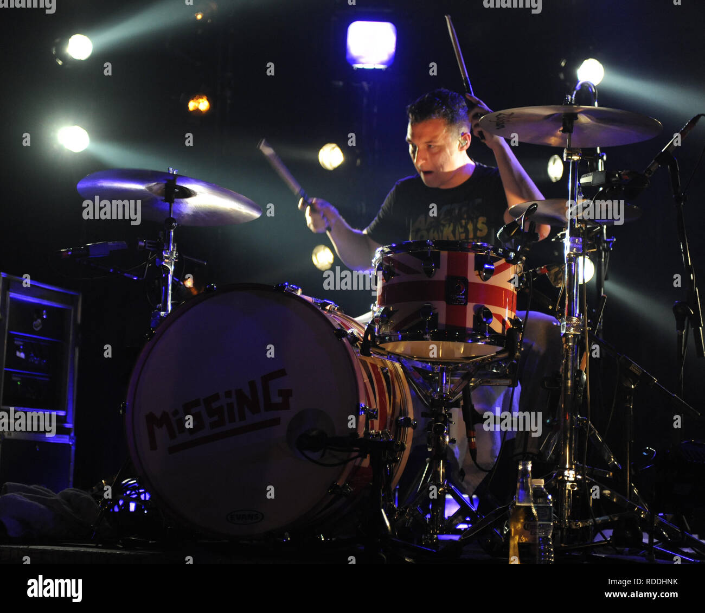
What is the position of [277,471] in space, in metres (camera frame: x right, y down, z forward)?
(-0.27, 0.59, 2.66)

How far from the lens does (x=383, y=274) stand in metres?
2.97

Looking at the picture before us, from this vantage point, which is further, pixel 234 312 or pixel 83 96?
pixel 83 96

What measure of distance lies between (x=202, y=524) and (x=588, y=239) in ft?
6.49

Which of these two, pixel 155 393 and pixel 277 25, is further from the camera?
pixel 277 25

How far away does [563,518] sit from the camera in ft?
9.35

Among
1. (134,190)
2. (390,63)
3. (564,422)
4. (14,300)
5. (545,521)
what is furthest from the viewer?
(390,63)

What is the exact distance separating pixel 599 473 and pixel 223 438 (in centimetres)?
175

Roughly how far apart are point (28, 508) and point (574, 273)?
2392 millimetres

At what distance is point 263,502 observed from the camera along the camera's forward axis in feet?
8.69

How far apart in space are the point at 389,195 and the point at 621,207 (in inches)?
66.7

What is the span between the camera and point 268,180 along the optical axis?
5.73m

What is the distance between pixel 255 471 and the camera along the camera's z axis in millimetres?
2670

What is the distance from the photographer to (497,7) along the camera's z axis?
532cm

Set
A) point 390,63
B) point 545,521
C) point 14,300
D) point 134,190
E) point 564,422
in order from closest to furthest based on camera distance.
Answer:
1. point 545,521
2. point 564,422
3. point 134,190
4. point 14,300
5. point 390,63

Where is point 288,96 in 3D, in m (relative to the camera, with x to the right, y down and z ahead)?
(-0.48, -1.59, 5.64)

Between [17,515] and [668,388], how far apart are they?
3.88 m

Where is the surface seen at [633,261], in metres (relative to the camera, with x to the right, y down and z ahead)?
(1.89, -0.30, 4.99)

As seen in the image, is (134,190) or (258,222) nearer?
(134,190)

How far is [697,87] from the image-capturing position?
4824 millimetres

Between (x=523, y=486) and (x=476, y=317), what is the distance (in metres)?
0.64

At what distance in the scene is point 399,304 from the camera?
2.85m
